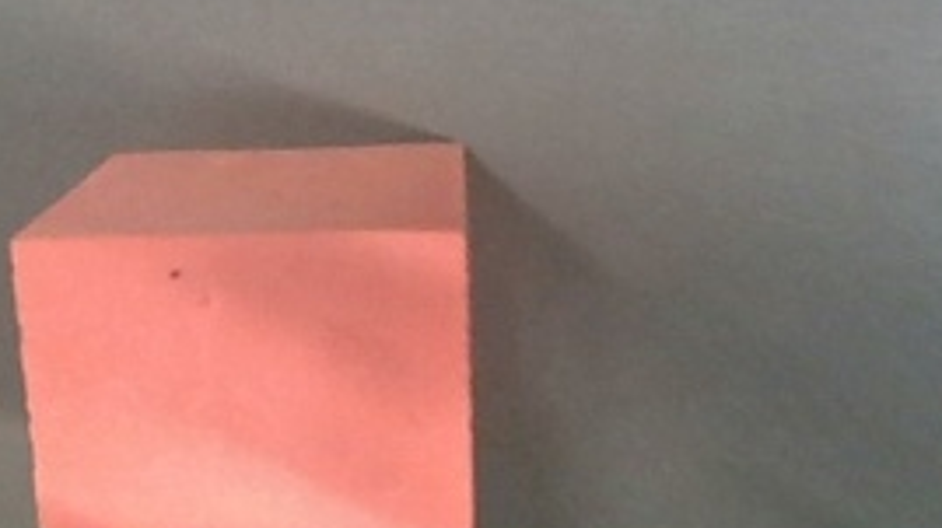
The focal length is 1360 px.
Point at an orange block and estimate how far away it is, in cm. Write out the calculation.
Location: (246, 428)
Endpoints: (25, 400), (470, 390)
Span in pixels = √((470 − 25)² + (400 − 390)²) = 445 px
Real span ≈ 6.1 cm
Depth = focal length × real span / span in pixels = 1360 × 6.1 / 445 = 18.6 cm
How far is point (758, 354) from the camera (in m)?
0.24
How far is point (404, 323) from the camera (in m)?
0.18
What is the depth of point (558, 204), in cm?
23.7
